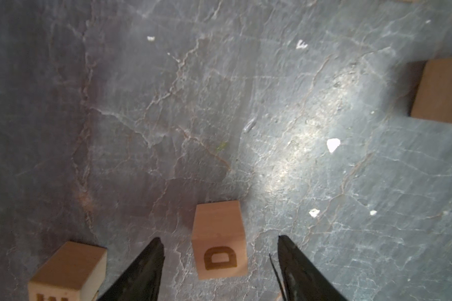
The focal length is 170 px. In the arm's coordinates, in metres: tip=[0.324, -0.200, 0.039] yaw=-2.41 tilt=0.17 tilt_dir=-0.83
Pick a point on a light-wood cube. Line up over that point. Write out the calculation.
Light-wood cube: pixel (69, 278)
Going straight down, the gripper lands at: (220, 244)
Offset right in the picture: about -0.097 m
Offset up in the picture: about -0.030 m
Picture right, in the arm's axes = (cos(yaw), sin(yaw)) = (cos(-2.41), sin(-2.41)) = (-0.744, -0.668)
Picture up, in the arm's axes = (-sin(yaw), cos(yaw)) = (0.668, -0.744)
Move = offset right * picture right + offset up * picture up = -0.097 * (-0.744, -0.668) + (-0.030) * (0.668, -0.744) = (0.052, 0.087) m
Target = tip + move = (0.324, -0.200) + (0.052, 0.087) = (0.376, -0.113) m
Distance to move = sqrt(0.052^2 + 0.087^2) = 0.101 m
Lined up to begin with (within 0.02 m)? 0.101 >= 0.02, so no
